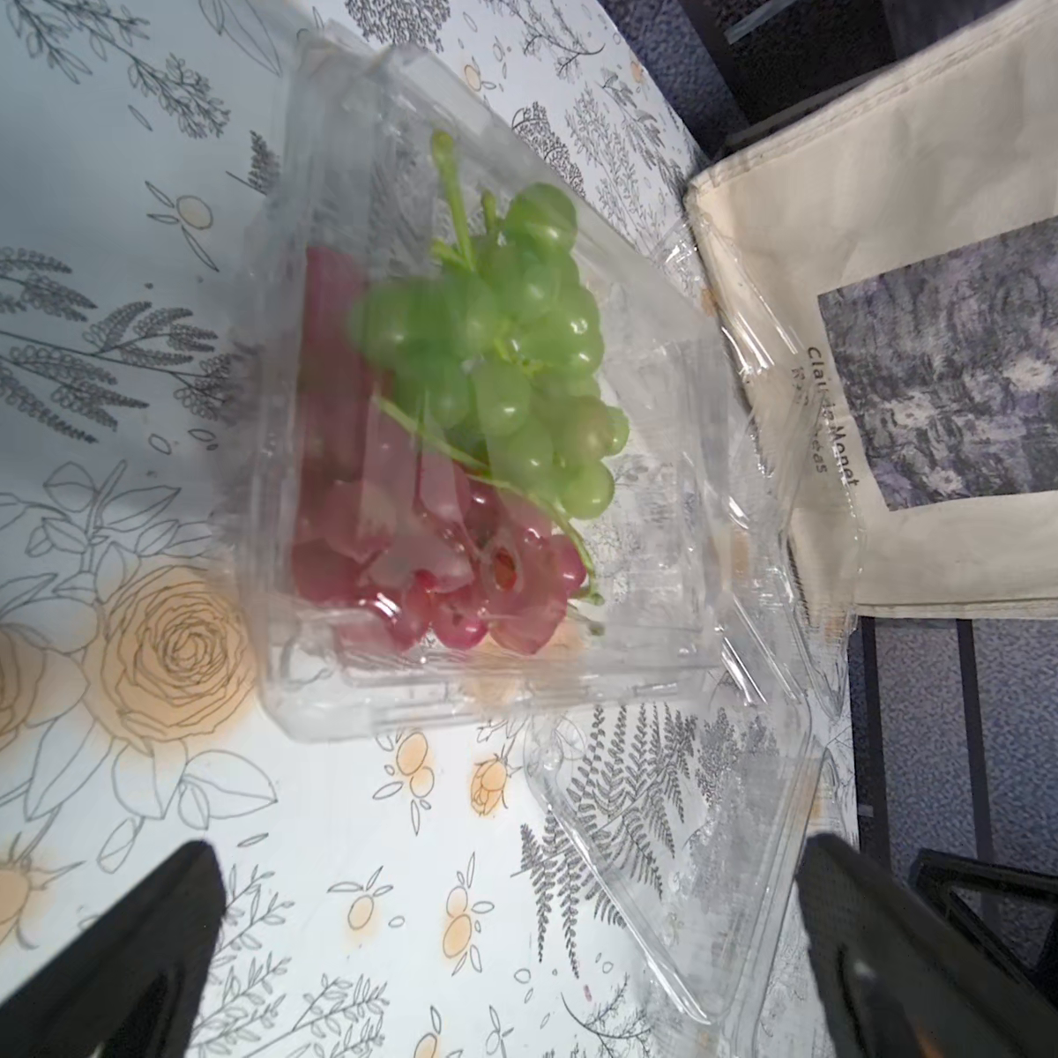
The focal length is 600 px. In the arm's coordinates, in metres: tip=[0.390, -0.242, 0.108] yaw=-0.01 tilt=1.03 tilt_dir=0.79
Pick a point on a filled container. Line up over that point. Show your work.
Filled container: at (327, 705)
Going straight down, the gripper lands at: (244, 786)
Offset right in the image ≈ 0.022 m
Offset up in the image ≈ 0.017 m
Image right, in the arm's axes = (cos(yaw), sin(yaw)) = (cos(-0.01), sin(-0.01)) = (1.000, -0.010)
Image up, in the arm's axes = (-sin(yaw), cos(yaw)) = (0.010, 1.000)
Move = offset right × image right + offset up × image up = 0.022 × (1.000, -0.010) + 0.017 × (0.010, 1.000) = (0.022, 0.017) m
Goal = tip + move = (0.390, -0.242) + (0.022, 0.017) = (0.412, -0.225) m
Length of the move = √(0.022² + 0.017²) = 0.028 m
Lined up already (within 0.02 m)? 0.028 ≥ 0.02, so no
